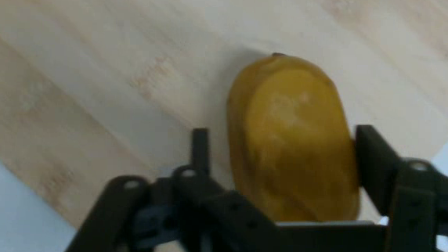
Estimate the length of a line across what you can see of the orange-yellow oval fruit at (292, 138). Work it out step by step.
Physical span ≈ 5.1 cm
Endpoints: (228, 144), (349, 133)
Apparent span = √((349 − 228)² + (144 − 133)²) = 121 px
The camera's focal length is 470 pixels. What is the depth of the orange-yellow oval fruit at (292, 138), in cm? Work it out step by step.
Depth = focal length × physical span / apparent span = 470 × 5.1 / 121 = 19.8 cm
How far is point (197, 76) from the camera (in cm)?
23.1
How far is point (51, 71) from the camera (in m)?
0.23
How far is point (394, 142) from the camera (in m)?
0.23
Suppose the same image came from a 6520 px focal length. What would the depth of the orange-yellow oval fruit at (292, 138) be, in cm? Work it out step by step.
Depth = focal length × physical span / apparent span = 6520 × 5.1 / 121 = 274.8 cm
